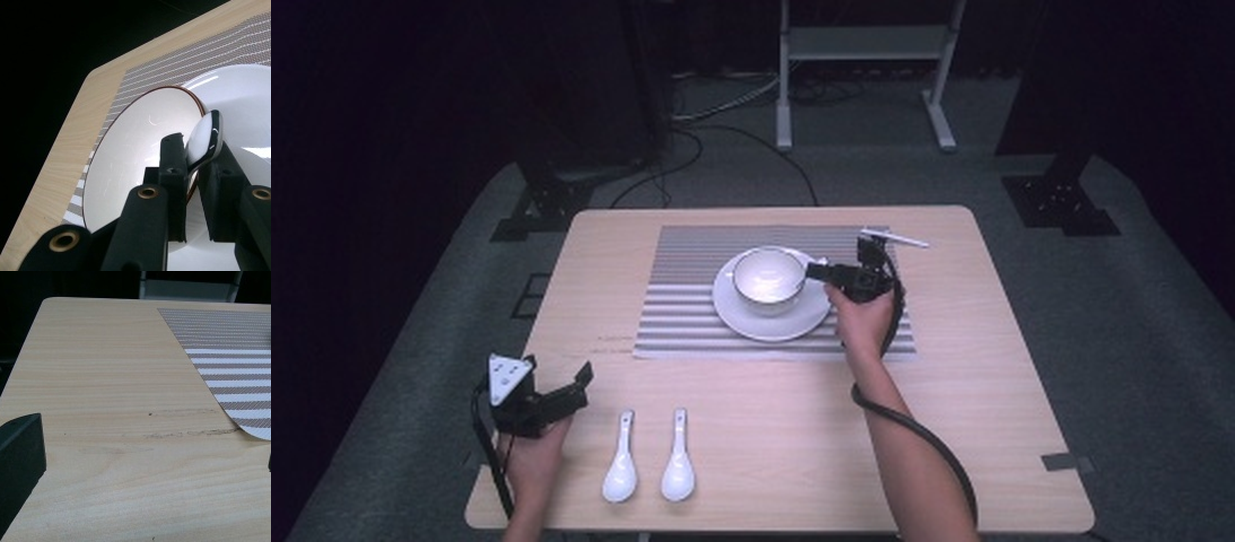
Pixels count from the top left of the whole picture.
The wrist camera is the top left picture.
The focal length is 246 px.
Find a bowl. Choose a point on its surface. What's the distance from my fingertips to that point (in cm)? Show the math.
Where the fingertips would meet: at (184, 150), depth ≈ 11.2 cm
Bowl: at (136, 147), depth ≈ 20.4 cm
Ahead = object depth − fingertip depth = 20.4 − 11.2 = 9.2 cm
Right of the fingertips ≈ -3.3 cm
Down from the fingertips ≈ 0.3 cm
Total distance = √(ahead² + right² + down²) = √(9.2² + (-3.3)² + 0.3²) = 9.8 cm
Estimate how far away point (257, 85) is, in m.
0.199
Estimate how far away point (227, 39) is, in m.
0.269
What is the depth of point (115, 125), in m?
0.207
